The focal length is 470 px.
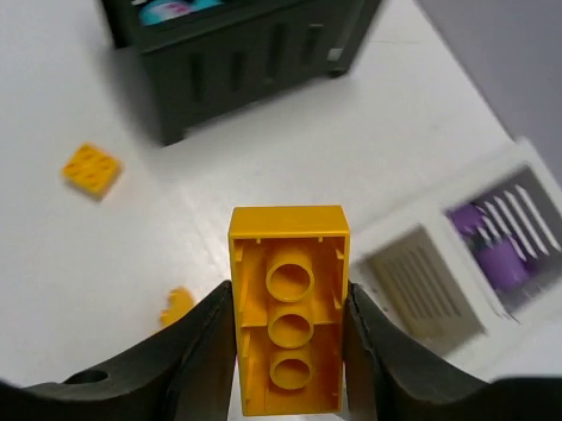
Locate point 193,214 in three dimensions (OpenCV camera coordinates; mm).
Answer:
(-72, 4, 391)

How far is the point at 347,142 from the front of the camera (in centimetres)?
43.1

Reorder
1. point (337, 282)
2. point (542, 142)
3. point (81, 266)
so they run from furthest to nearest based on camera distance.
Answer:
1. point (542, 142)
2. point (81, 266)
3. point (337, 282)

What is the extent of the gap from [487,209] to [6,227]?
37.0cm

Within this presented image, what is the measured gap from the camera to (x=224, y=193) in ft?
1.313

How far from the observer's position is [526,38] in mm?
396

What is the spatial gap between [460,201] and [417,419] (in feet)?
0.846

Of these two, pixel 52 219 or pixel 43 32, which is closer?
pixel 52 219

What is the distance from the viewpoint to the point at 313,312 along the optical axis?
13.3 centimetres

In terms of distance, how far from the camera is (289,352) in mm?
135

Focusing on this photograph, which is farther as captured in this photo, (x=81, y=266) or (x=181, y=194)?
(x=181, y=194)

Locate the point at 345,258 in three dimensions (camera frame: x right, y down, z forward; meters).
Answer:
(0.018, 0.013, 0.126)

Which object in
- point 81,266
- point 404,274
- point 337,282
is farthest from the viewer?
point 81,266

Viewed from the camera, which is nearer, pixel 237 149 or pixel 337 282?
pixel 337 282

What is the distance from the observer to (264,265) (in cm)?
13.4

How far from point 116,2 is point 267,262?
0.763ft

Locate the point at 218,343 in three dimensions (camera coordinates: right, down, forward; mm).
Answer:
(-15, 31, 109)

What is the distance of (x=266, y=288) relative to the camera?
0.444ft

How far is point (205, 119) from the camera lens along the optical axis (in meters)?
0.394

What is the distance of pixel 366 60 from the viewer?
46.0 centimetres

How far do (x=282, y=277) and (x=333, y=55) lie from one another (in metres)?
0.311

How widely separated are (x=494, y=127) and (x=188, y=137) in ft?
0.977

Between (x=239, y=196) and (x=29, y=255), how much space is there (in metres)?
0.167
